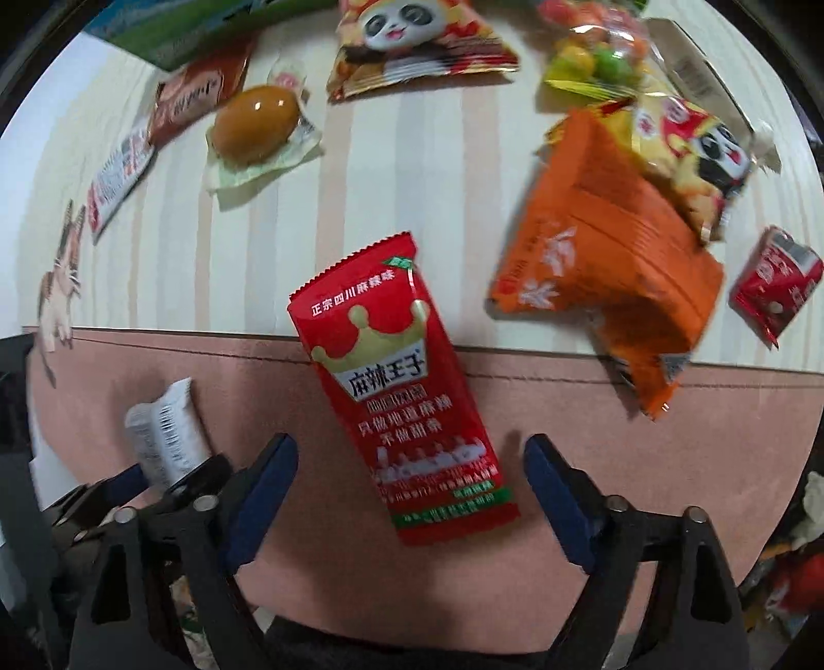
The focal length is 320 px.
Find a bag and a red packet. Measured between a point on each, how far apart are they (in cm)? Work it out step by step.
Bag: pixel (608, 258), depth ≈ 8.6 cm
Red packet: pixel (399, 392), depth ≈ 12.3 cm
Gap in the image plane ≈ 8.3 cm
Depth gap = 12.3 − 8.6 = 3.7 cm
Distance = √(gap in the image plane² + depth gap²) = √(8.3² + 3.7²) = 9.1 cm
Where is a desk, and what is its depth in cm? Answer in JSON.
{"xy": [412, 181], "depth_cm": 11.6}
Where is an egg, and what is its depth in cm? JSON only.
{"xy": [255, 124], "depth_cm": 10.2}
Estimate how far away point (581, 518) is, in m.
0.062
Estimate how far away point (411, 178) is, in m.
0.116
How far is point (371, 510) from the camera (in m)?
0.145
